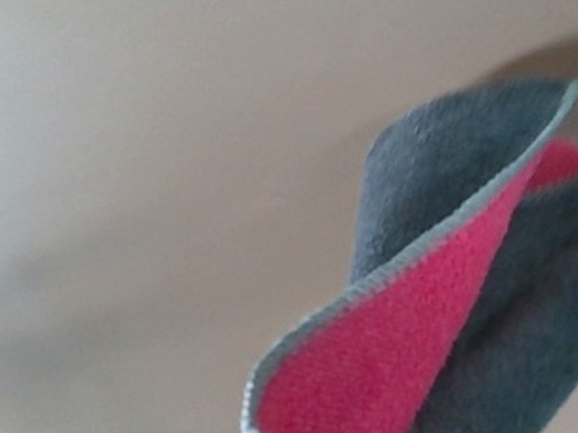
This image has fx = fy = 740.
> Looking at this photo, what's the depth of pixel (33, 174)? Report lengths in cm. Roughly is fine. Return JSON.
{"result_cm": 57}
> how far is pixel (206, 361) from the towel located at (475, 350) in real life
Report lengths in cm. Roughly is fine. Return JSON.
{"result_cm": 40}
> Straight-line distance, pixel (197, 235) to pixel (92, 247)? Report lengths in cm. Roughly is fine. Return JSON.
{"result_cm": 10}
> How distant is pixel (294, 237) from pixel (20, 323)? Report lengths in cm. Roughly is fine. Return JSON.
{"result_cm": 33}
> What's the depth of the towel located at (475, 350) in this frame? Report lengths in cm. Roughly is fine. Return JSON.
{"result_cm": 23}
> how far away is pixel (197, 235) from the camera in this shot
Report lengths in cm. Roughly is fine. Return JSON.
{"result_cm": 53}
> Depth to pixel (20, 323), please. Report lengths in cm. Roughly is fine. Return JSON.
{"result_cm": 69}
